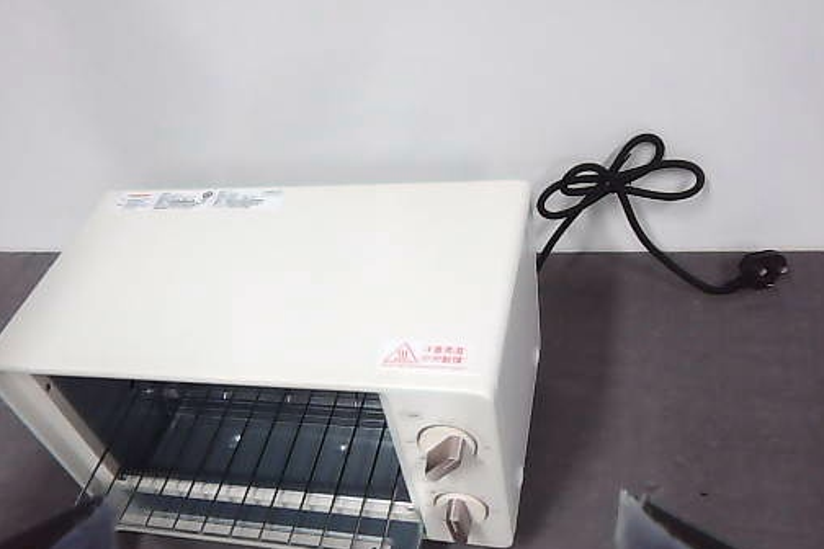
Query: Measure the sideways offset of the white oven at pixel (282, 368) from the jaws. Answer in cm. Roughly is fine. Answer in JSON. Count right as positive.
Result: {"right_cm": -6}
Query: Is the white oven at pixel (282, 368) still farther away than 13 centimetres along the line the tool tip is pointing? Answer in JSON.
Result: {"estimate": true}
